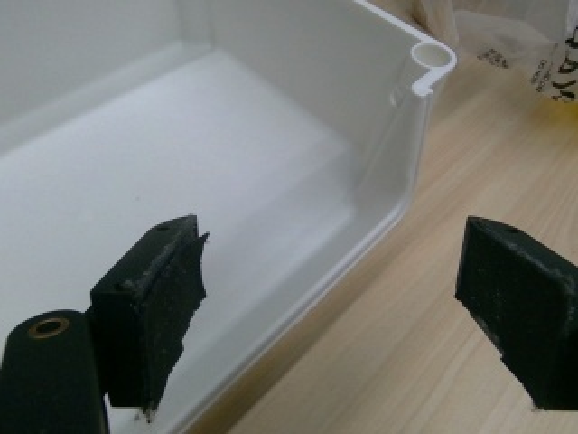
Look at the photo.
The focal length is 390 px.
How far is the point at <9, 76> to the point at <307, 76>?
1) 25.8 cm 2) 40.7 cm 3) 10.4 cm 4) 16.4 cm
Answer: 4)
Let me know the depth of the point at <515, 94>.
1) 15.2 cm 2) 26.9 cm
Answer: 2)
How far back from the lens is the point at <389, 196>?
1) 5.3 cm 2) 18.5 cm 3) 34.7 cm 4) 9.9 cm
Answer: 2)
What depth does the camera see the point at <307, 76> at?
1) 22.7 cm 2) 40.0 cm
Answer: 1)
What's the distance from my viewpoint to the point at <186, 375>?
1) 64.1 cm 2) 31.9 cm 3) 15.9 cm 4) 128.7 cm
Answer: 3)
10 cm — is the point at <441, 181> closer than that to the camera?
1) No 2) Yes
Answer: 1)
